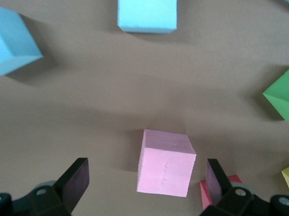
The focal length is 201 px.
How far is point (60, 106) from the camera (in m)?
0.271
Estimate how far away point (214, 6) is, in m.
0.259
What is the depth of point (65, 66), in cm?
26.1
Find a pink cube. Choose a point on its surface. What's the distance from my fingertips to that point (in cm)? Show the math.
Where the fingertips would meet: at (147, 169), depth: about 16.4 cm
Pink cube: at (165, 162), depth: about 23.1 cm
Forward = object depth - fingertip depth = 23.1 - 16.4 = 6.7 cm
Right of the fingertips: about 1.7 cm
Down from the fingertips: about 1.7 cm
Distance = sqrt(forward^2 + right^2 + down^2) = sqrt(6.7^2 + 1.7^2 + 1.7^2) = 7.1 cm
